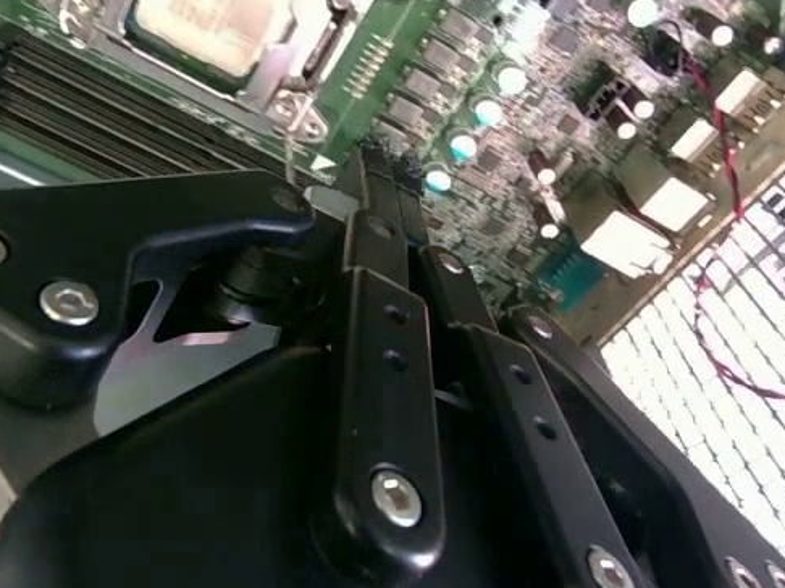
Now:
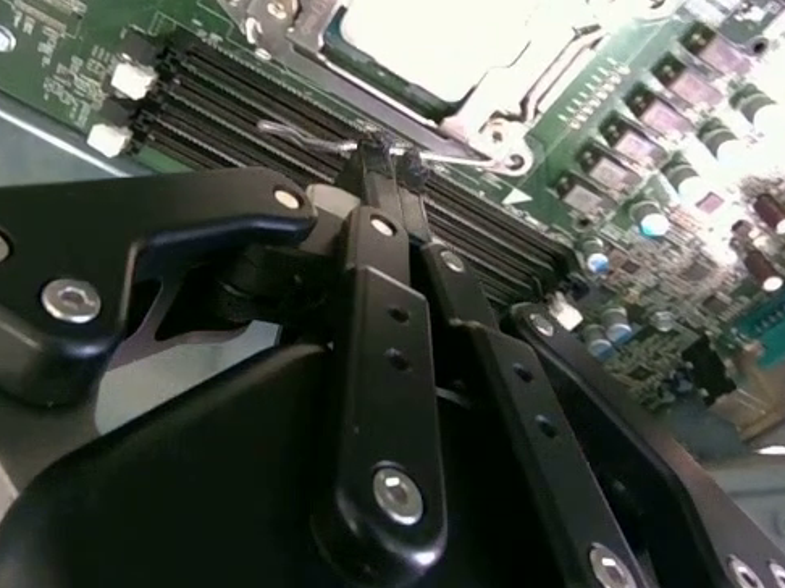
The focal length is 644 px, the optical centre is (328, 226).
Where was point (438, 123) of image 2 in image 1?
[234, 97]
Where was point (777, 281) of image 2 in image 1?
[553, 229]
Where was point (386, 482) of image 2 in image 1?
on the gripper
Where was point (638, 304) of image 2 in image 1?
hidden
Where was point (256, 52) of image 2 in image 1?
[72, 41]
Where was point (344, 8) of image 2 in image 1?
[137, 0]
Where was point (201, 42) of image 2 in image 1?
[28, 35]
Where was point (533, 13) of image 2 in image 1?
out of view
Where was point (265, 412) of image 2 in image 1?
on the gripper
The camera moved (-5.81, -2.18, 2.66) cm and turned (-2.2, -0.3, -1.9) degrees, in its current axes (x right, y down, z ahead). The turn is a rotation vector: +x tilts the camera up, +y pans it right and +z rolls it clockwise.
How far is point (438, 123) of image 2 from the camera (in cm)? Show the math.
In image 1: (234, 97)
Lens distortion: small
With the camera's turn undone = (234, 97) rotated by (2.2, 0.3, 1.9) degrees = (241, 68)
Disparity in x = 241 - 438 = -197 px
Pixels from centre = 241 - 328 = -87 px
Depth = (focal length × move right - pixels from centre × move ahead) / disparity = (644 × (-5.81) - (-87) × 2.66) / (-197) = (-3741.64 - (-231.42)) / (-197) = -3510.22 / (-197) = 17.8 cm
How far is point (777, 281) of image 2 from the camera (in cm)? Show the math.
In image 1: (553, 229)
Lens distortion: small
With the camera's turn undone = (553, 229) rotated by (2.2, 0.3, 1.9) degrees = (557, 212)
Disparity in x = 557 - 777 = -220 px
Pixels from centre = 557 - 328 = 229 px
Depth = (focal length × move right - pixels from centre × move ahead) / disparity = (644 × (-5.81) - 229 × 2.66) / (-220) = (-3741.64 - 609.14) / (-220) = -4350.78 / (-220) = 19.8 cm
